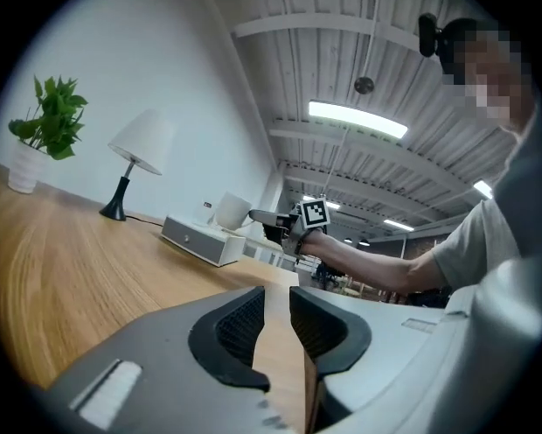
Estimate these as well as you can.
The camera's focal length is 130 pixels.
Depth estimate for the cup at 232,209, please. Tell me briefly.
I'd say 307 mm.
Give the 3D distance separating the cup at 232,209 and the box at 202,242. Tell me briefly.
127 mm or so.
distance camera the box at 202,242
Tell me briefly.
Close to 326 mm.
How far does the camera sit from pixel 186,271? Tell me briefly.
Roughly 227 mm.
